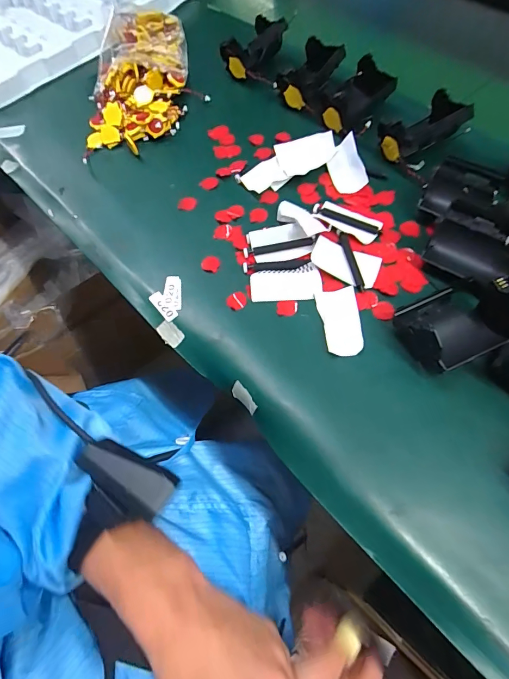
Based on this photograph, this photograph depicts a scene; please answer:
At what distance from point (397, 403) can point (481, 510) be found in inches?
3.08

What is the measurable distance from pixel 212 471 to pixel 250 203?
0.908 feet

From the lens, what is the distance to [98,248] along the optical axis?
342 mm

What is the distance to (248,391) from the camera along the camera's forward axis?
270 mm

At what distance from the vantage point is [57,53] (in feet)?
1.533

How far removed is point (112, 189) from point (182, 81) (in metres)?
0.152

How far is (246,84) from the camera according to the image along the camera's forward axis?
16.90 inches

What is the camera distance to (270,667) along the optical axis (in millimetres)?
246

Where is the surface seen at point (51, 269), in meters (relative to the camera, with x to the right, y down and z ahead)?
(-0.488, -0.170, 0.913)

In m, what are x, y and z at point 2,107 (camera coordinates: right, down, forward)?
(-0.294, -0.272, 0.444)

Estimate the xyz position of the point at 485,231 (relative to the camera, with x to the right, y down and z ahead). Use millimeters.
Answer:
(180, -84, 295)

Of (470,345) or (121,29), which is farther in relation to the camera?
(121,29)

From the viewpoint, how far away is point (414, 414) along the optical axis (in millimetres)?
255

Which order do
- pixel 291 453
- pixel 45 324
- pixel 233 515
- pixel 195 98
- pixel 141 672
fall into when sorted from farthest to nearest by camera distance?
1. pixel 45 324
2. pixel 195 98
3. pixel 233 515
4. pixel 141 672
5. pixel 291 453

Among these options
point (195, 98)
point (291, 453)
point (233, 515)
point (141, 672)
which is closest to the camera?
point (291, 453)

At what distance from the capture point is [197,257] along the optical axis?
32.6 centimetres

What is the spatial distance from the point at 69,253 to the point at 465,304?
889 mm

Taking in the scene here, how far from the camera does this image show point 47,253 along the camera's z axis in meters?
0.865

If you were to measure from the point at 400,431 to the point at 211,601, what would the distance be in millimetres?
178

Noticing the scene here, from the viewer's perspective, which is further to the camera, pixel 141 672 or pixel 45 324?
pixel 45 324

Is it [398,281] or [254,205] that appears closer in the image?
[398,281]

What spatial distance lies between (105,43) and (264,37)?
216mm

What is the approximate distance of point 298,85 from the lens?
386 mm
